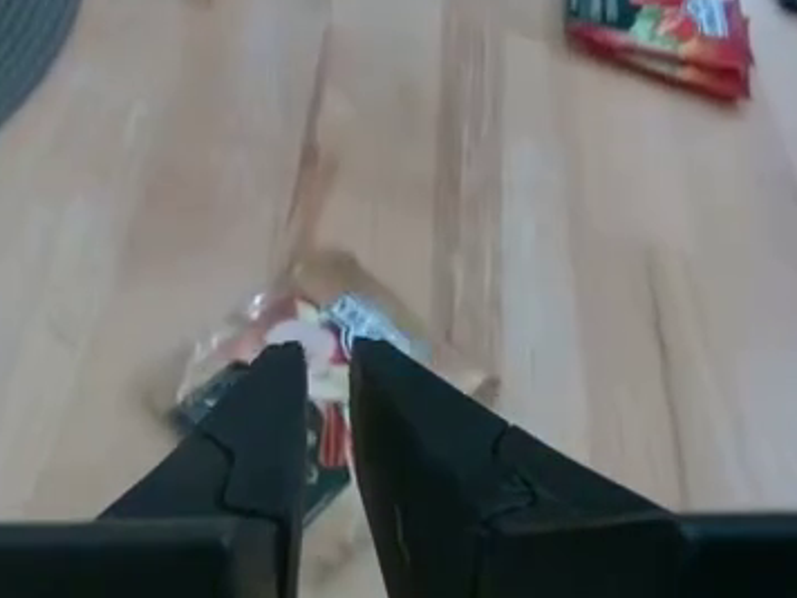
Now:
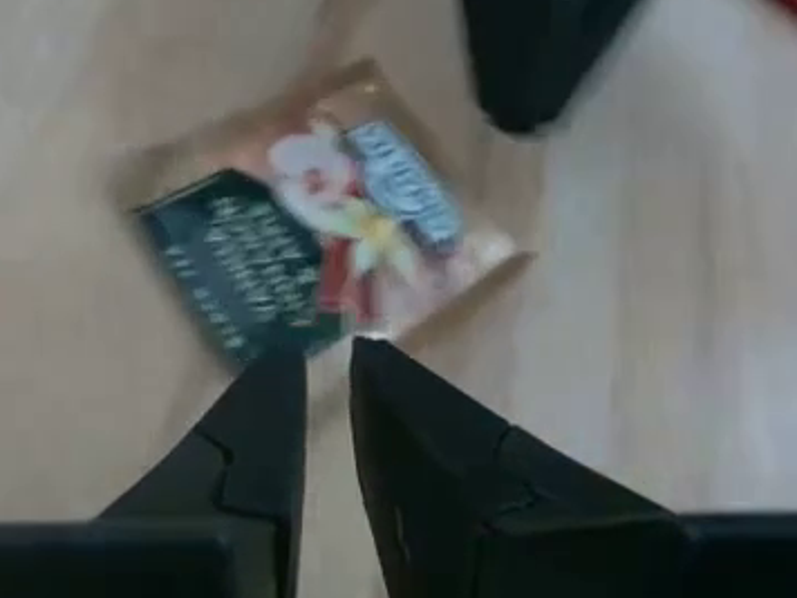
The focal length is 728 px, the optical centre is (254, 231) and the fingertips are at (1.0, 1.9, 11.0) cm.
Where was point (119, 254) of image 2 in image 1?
[160, 451]
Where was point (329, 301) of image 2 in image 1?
[329, 459]
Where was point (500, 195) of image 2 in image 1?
[465, 333]
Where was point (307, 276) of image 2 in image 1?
[310, 440]
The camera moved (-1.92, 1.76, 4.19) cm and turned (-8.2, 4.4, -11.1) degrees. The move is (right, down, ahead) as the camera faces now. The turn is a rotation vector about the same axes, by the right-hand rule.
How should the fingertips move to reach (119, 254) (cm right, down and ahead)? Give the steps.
Same point in image 1: (160, 451)
Lens distortion: small
Corrected for the turn = (160, 451) rotated by (8.2, -4.4, 11.1) degrees = (76, 317)
Shift in y = 317 − 254 = 63 px
Pixels from centre = 317 − 231 = 86 px
Depth = (focal length × move down − pixels from centre × move ahead) ÷ shift = (728 × 1.76 − 86 × 4.19) ÷ 63 = (1281.28 − 360.34) ÷ 63 = 920.94 ÷ 63 = 14.6 cm
Right of the camera = (x − centre x) × depth ÷ focal length = (119 − 254) × 14.6 ÷ 728 = -2.7 cm
Down from the camera = (y − centre y) × depth ÷ focal length = (254 − 231) × 14.6 ÷ 728 = 0.5 cm
Offset = (right, down, depth) − fingertips = (-2.7, 0.5, 14.6) − (1.0, 1.9, 11.0) = (-3.7, -1.4, 3.6) cm
Is that point where the fingertips would close? no
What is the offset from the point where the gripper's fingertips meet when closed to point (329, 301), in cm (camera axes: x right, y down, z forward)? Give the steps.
Same point in image 1: (329, 459)
Lens distortion: small
Corrected for the turn = (329, 459) rotated by (8.2, -4.4, 11.1) degrees = (238, 353)
Shift in x = 238 − 329 = -91 px
Pixels from centre = 238 − 254 = -16 px
Depth = (focal length × move right − pixels from centre × move ahead) ÷ shift = (728 × (-1.92) − (-16) × 4.19) ÷ (-91) = (-1397.76 − (-67.04)) ÷ (-91) = -1330.72 ÷ (-91) = 14.6 cm
Right of the camera = (x − centre x) × depth ÷ focal length = (329 − 254) × 14.6 ÷ 728 = 1.5 cm
Down from the camera = (y − centre y) × depth ÷ focal length = (301 − 231) × 14.6 ÷ 728 = 1.4 cm
Offset = (right, down, depth) − fingertips = (1.5, 1.4, 14.6) − (1.0, 1.9, 11.0) = (0.5, -0.5, 3.6) cm
Is that point where the fingertips would close? no
